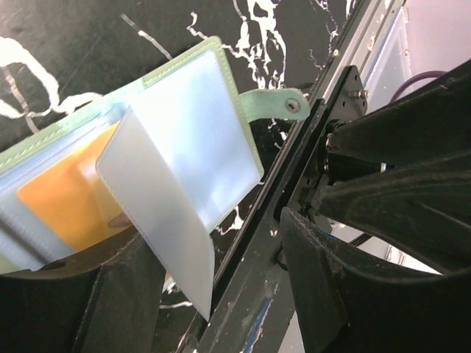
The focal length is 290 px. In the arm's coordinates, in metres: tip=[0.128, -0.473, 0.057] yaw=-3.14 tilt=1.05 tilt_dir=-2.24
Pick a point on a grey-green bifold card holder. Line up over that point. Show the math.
Grey-green bifold card holder: pixel (179, 163)
Where the gripper would land: (194, 206)
Gap right in the picture ~ -0.011 m
Gap up in the picture ~ 0.025 m
Picture right, in the arm's axes = (cos(yaw), sin(yaw)) = (cos(-3.14), sin(-3.14)) = (-1.000, -0.002)
Picture up, in the arm's axes = (-sin(yaw), cos(yaw)) = (0.002, -1.000)
Move = gap right * picture right + gap up * picture up = -0.011 * (-1.000, -0.002) + 0.025 * (0.002, -1.000) = (0.011, -0.025) m
New position = tip + move = (0.128, -0.473) + (0.011, -0.025) = (0.139, -0.498) m
Length of the move = sqrt(0.011**2 + (-0.025)**2) = 0.027 m
Lined up before moving (within 0.02 m)? 0.027 >= 0.02, so no
